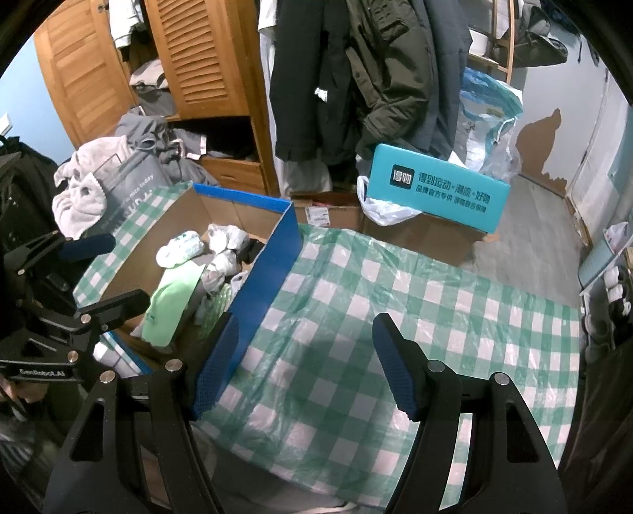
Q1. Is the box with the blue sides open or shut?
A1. It is open, with socks visible inside.

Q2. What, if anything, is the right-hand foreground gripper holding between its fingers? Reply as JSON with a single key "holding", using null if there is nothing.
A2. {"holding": null}

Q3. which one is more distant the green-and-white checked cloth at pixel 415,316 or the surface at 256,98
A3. That's the surface at 256,98.

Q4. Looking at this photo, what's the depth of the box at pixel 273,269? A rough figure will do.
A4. The depth is 348 millimeters.

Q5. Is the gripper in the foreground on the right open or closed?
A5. It is open, with its two fingers spread wide apart.

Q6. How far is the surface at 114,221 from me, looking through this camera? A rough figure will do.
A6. Looks like 546 millimeters.

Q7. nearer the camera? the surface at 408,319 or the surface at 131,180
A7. The surface at 408,319 sits closer.

